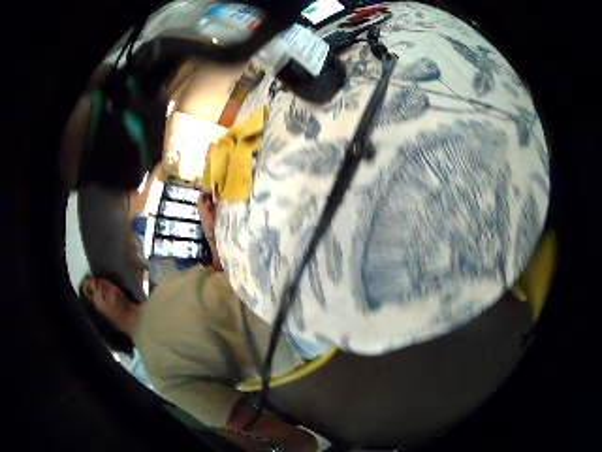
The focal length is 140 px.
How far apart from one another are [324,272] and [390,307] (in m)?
0.05

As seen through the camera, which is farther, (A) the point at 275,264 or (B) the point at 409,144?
(A) the point at 275,264

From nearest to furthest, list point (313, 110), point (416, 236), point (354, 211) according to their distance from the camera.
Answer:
point (416, 236) < point (354, 211) < point (313, 110)

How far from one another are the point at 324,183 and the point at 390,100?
80 millimetres

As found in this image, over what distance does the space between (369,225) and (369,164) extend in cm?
3.7

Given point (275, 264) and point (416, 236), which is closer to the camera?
point (416, 236)

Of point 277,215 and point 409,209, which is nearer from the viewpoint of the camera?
point 409,209

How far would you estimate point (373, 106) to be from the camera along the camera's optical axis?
3.12 inches

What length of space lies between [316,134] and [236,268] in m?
0.23

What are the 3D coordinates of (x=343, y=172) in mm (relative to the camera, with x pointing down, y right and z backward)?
(-32, 26, -95)

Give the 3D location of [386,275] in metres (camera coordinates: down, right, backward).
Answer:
(0.031, 0.044, -0.067)

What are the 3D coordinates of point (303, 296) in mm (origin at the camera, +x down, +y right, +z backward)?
(64, -1, -106)

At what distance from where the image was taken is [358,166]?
0.09 metres

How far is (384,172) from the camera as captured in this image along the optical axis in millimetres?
74

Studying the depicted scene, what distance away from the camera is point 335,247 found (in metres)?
0.09

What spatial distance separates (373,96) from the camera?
0.257 ft

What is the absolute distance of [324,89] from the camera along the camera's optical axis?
0.346 feet

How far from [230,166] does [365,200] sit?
25.2cm

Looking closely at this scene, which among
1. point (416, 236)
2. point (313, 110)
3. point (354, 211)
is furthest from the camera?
point (313, 110)

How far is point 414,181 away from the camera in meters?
0.06

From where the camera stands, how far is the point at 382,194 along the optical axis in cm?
7.4

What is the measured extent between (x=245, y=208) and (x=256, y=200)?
40 mm

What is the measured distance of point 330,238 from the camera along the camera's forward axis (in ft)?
0.31
